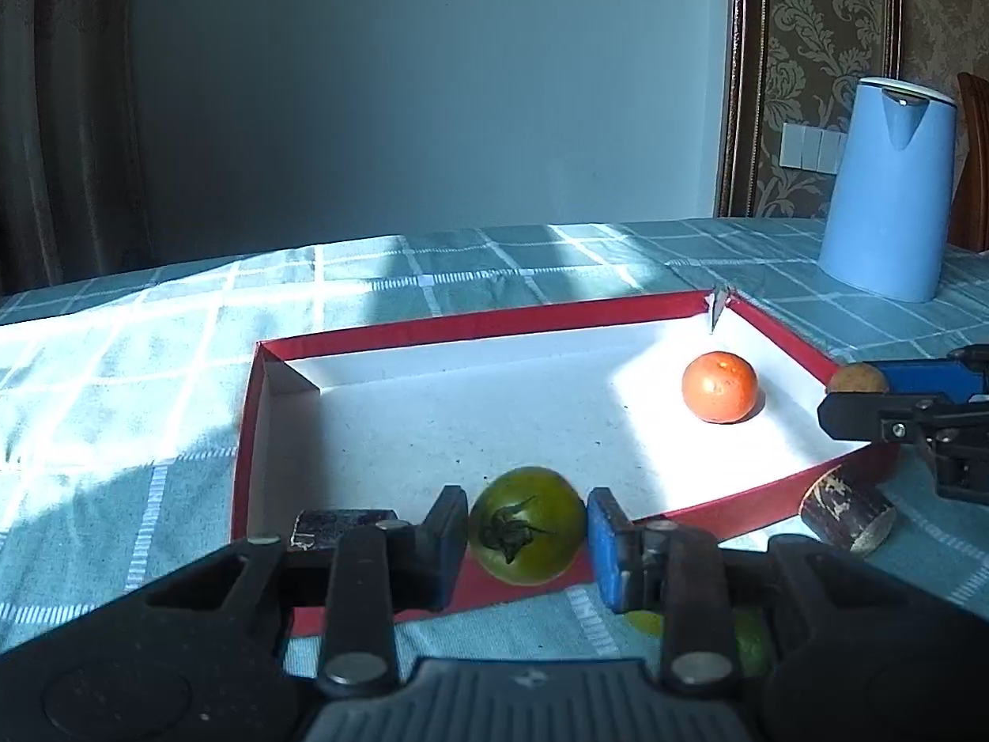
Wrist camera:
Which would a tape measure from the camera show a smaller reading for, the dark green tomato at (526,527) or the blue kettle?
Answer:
the dark green tomato
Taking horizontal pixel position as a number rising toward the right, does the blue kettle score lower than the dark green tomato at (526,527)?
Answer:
no
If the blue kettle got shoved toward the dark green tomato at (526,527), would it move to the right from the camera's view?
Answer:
no
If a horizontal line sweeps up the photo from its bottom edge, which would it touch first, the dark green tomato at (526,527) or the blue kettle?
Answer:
the dark green tomato
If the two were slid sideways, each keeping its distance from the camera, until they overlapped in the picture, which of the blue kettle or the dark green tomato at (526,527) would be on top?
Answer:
the dark green tomato
